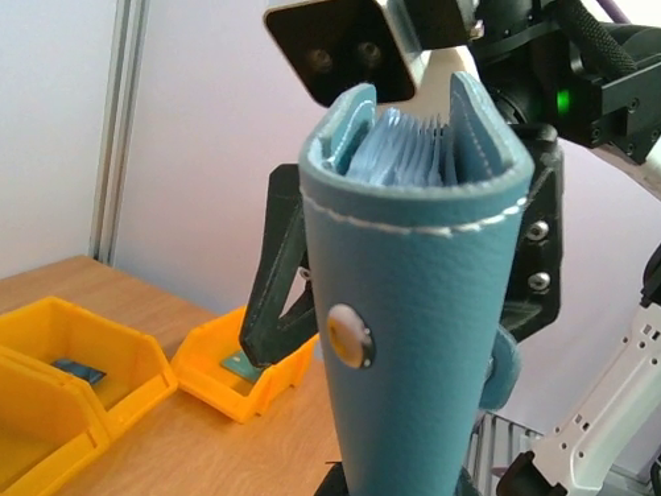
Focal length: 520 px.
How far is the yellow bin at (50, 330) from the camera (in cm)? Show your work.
Physical size: about 18.3 cm
Opposite edges: (25, 307), (155, 404)
Size in pixels = sqrt((155 - 25)^2 + (404 - 307)^2) = 162 px
Distance from the camera = focal length * physical size / size in pixels = 520 * 18.3 / 162 = 58.7 cm
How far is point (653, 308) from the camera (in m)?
0.45
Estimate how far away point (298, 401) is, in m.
0.72
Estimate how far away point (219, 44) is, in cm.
74.7
